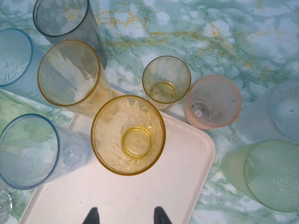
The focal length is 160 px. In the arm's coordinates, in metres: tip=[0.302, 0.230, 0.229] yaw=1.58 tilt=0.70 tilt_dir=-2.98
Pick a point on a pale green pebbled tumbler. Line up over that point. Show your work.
Pale green pebbled tumbler: pixel (280, 175)
Going straight down, the gripper lands at: (138, 178)
Gap right in the picture ~ 0.168 m
Gap up in the picture ~ 0.012 m
Picture right, in the arm's axes = (cos(yaw), sin(yaw)) = (cos(1.58), sin(1.58)) = (-0.009, 1.000)
Picture up, in the arm's axes = (-sin(yaw), cos(yaw)) = (-1.000, -0.009)
Move = gap right * picture right + gap up * picture up = 0.168 * (-0.009, 1.000) + 0.012 * (-1.000, -0.009) = (-0.014, 0.168) m
Goal = tip + move = (0.302, 0.230) + (-0.014, 0.168) = (0.288, 0.398) m
Length of the move = sqrt((-0.014)**2 + 0.168**2) = 0.169 m
Lined up before the move (within 0.02 m)? 0.169 >= 0.02, so no
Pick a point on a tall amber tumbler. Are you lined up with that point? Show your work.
Tall amber tumbler: pixel (129, 135)
Going straight down, the gripper lands at: (138, 178)
Gap right in the picture ~ -0.017 m
Gap up in the picture ~ 0.075 m
Picture right, in the arm's axes = (cos(yaw), sin(yaw)) = (cos(1.58), sin(1.58)) = (-0.009, 1.000)
Picture up, in the arm's axes = (-sin(yaw), cos(yaw)) = (-1.000, -0.009)
Move = gap right * picture right + gap up * picture up = -0.017 * (-0.009, 1.000) + 0.075 * (-1.000, -0.009) = (-0.075, -0.018) m
Goal = tip + move = (0.302, 0.230) + (-0.075, -0.018) = (0.227, 0.212) m
Length of the move = sqrt((-0.075)**2 + (-0.018)**2) = 0.077 m
Lined up (within 0.02 m)? 0.077 >= 0.02, so no
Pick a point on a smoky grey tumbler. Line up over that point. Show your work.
Smoky grey tumbler: pixel (61, 11)
Going straight down, the gripper lands at: (138, 178)
Gap right in the picture ~ -0.114 m
Gap up in the picture ~ 0.248 m
Picture right, in the arm's axes = (cos(yaw), sin(yaw)) = (cos(1.58), sin(1.58)) = (-0.009, 1.000)
Picture up, in the arm's axes = (-sin(yaw), cos(yaw)) = (-1.000, -0.009)
Move = gap right * picture right + gap up * picture up = -0.114 * (-0.009, 1.000) + 0.248 * (-1.000, -0.009) = (-0.247, -0.116) m
Goal = tip + move = (0.302, 0.230) + (-0.247, -0.116) = (0.055, 0.114) m
Length of the move = sqrt((-0.247)**2 + (-0.116)**2) = 0.273 m
Lined up before the move (within 0.02 m)? 0.273 >= 0.02, so no
